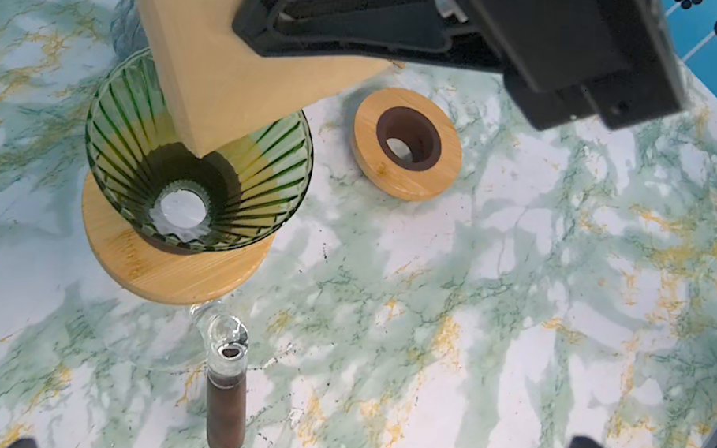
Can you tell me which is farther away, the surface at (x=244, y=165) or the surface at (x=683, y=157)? the surface at (x=683, y=157)
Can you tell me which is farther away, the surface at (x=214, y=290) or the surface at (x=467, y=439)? the surface at (x=467, y=439)
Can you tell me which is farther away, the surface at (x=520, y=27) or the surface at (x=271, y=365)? the surface at (x=271, y=365)
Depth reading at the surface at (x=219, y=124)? about 18.7 cm
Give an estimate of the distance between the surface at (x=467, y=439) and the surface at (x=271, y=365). about 14.9 cm
